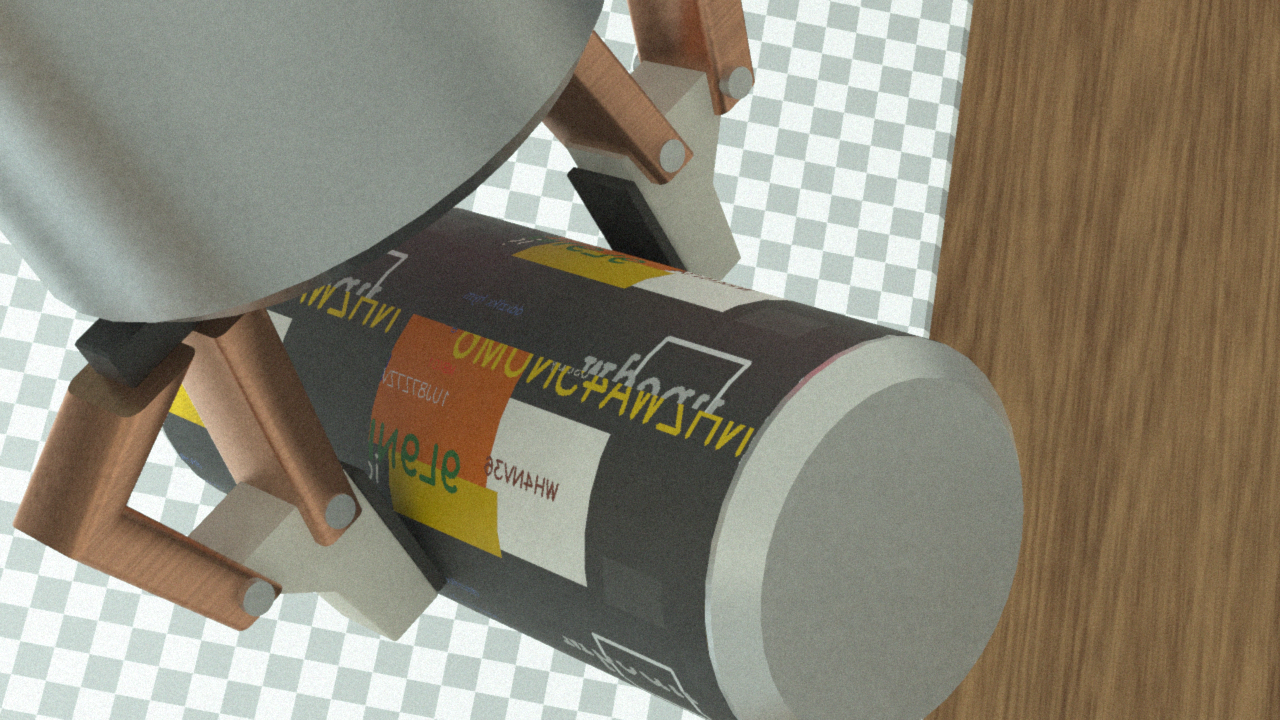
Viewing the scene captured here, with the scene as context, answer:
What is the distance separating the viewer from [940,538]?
0.30m

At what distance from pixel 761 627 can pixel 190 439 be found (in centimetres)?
12.1

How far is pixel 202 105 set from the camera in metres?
0.26

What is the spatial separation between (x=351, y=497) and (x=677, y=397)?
47 mm

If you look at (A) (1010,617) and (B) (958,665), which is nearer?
(B) (958,665)

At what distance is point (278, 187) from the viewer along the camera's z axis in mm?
270

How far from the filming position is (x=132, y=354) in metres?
0.30

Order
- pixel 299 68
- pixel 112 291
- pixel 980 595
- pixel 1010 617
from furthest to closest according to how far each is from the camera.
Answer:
pixel 1010 617
pixel 980 595
pixel 112 291
pixel 299 68

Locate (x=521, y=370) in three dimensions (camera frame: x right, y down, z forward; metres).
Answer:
(-0.015, 0.001, 0.315)

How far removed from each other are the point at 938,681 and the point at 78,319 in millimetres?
401

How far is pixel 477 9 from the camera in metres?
0.27

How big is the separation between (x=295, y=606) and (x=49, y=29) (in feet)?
1.29

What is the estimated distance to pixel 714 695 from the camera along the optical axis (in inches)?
11.50

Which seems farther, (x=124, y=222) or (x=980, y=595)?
(x=980, y=595)

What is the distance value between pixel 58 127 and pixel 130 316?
0.097 feet

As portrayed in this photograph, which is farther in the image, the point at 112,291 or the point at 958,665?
the point at 958,665

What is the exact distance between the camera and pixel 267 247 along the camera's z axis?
0.901ft

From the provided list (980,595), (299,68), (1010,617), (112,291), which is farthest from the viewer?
(1010,617)

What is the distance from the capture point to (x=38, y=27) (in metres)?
0.26

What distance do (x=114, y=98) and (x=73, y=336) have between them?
0.41 metres

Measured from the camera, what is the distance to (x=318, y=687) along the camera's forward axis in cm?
62.9

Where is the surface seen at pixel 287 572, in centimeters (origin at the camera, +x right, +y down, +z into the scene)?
(-4.4, 2.7, 31.5)

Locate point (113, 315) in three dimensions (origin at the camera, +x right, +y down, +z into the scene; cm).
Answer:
(-6.1, -0.5, 28.9)
